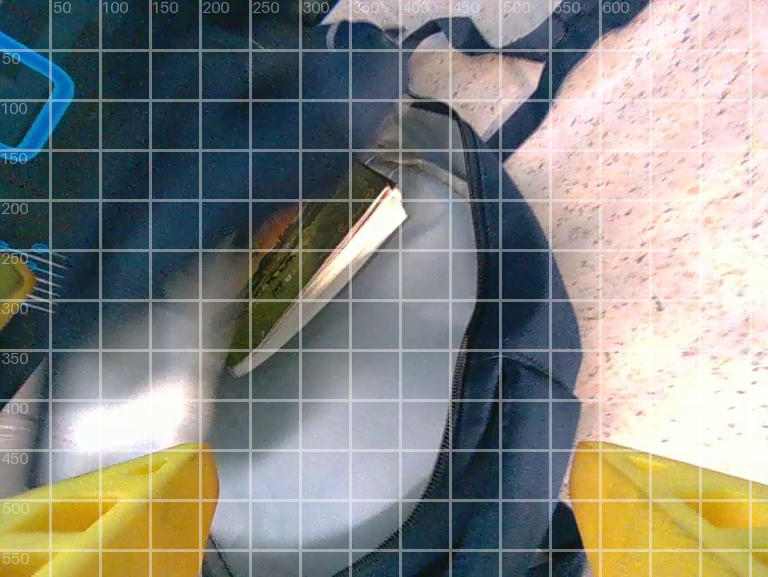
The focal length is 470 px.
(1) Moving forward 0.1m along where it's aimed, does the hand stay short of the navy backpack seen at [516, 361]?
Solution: No
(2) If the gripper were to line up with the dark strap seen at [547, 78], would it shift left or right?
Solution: Right
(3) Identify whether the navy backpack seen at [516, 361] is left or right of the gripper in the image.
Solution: Right
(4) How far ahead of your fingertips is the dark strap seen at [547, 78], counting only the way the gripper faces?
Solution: 0.249m
